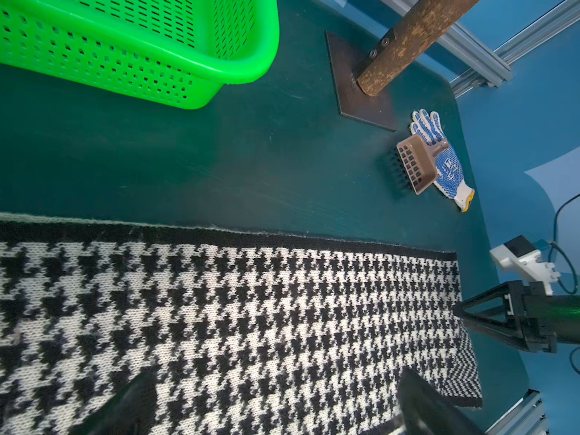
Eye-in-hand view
1. Tell me if point (9, 408) is nearer to the camera than 8.1cm.
nope
2. Distance of point (392, 157) relative to point (284, 34)?
Somewhere around 25.2cm.
3. Report the depth value at point (543, 68).
Somewhere near 55.9cm.
4. What's the 3D distance point (227, 117) to point (9, 408)?
Best guess: 27.9cm.
